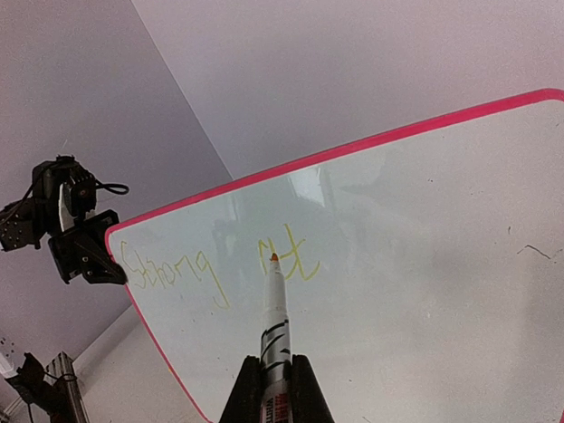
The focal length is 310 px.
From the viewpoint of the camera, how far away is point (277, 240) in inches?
8.49

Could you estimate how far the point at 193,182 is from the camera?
0.939 meters

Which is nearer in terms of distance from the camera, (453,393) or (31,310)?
(453,393)

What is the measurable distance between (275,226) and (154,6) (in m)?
0.841

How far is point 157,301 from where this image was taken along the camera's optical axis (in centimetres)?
30.1

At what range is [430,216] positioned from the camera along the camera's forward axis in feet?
0.544

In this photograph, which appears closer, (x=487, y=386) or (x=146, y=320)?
(x=487, y=386)

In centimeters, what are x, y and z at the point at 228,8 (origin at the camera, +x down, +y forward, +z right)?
(-44.1, 57.4, -11.5)

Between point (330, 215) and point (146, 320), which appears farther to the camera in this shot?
point (146, 320)

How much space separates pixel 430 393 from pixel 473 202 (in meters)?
0.159

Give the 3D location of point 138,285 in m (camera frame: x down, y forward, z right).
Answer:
(0.080, 0.307, -0.154)

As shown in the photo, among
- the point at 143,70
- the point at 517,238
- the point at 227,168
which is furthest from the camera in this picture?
the point at 227,168

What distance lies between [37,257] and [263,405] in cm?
81.2

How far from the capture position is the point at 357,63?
19.55 inches

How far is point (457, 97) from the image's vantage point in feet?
1.364

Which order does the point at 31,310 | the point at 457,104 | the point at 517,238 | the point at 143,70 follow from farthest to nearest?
the point at 143,70 → the point at 31,310 → the point at 457,104 → the point at 517,238

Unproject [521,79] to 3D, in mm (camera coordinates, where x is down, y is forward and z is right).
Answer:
(-188, 326, 343)

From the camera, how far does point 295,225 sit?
20.6 centimetres

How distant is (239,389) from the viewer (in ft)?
0.236

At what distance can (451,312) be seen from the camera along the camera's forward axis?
0.176 meters

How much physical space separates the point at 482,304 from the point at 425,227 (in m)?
0.067

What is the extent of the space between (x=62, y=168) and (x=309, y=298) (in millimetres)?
358

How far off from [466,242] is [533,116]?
0.082 meters
